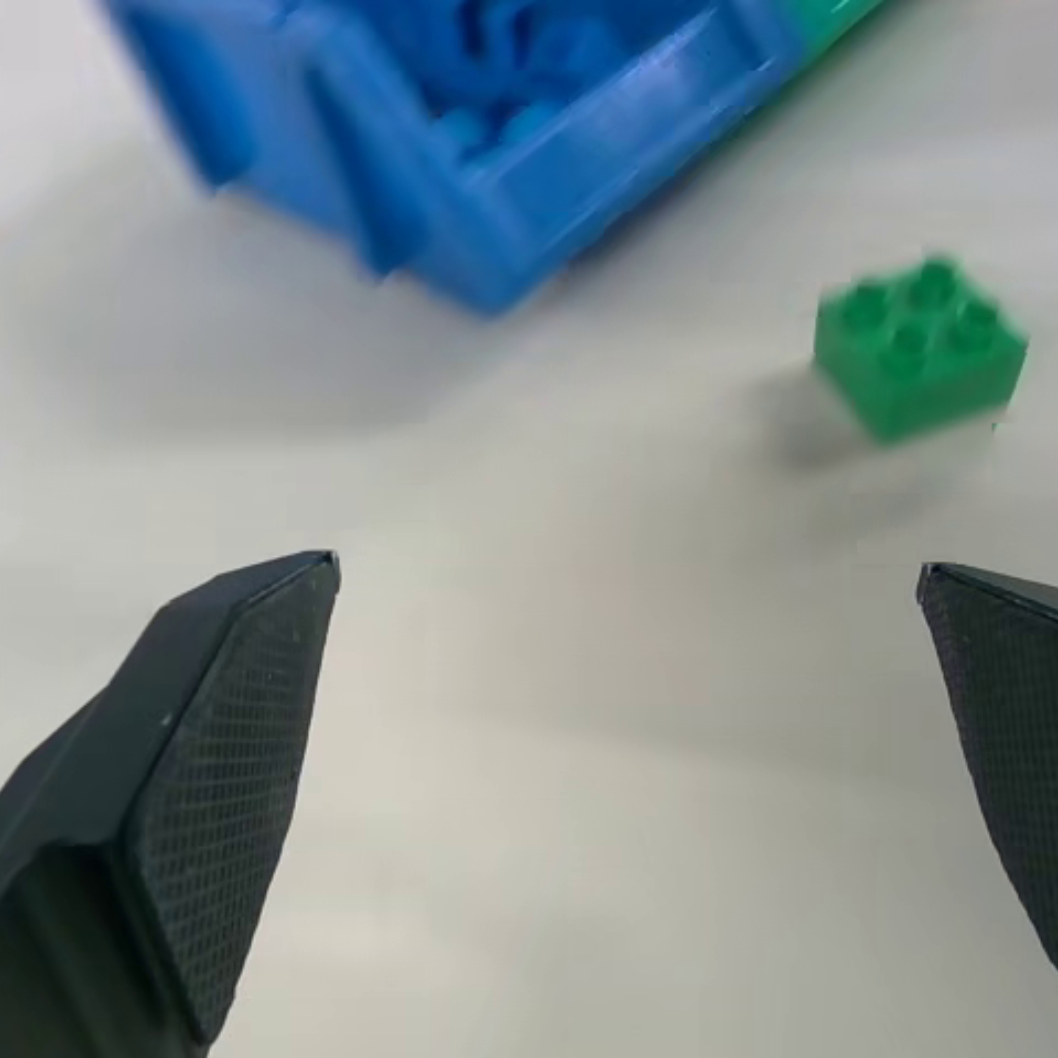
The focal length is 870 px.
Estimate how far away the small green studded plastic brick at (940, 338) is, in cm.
17.6
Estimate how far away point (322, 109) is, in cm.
19.7
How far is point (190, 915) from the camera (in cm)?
6.4
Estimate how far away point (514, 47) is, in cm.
25.7
